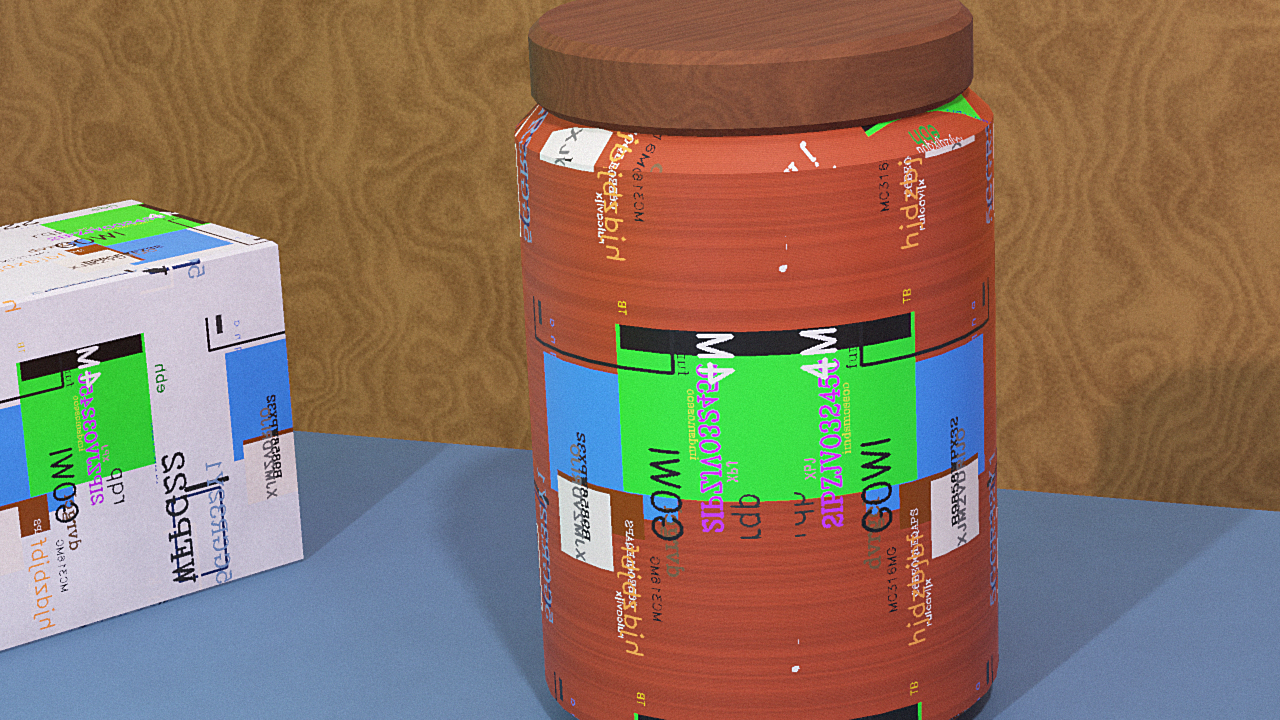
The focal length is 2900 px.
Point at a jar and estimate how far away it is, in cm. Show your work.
Position in the image: (761, 358)
Endpoints: (527, 362), (995, 357)
Apparent span = √((995 - 527)² + (362 - 357)²) = 468 px
Real span ≈ 8.5 cm
Depth = focal length · real span / apparent span = 2900 · 8.5 / 468 = 52.7 cm
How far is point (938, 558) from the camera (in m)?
0.522
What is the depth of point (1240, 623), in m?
0.587
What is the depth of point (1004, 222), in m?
0.875
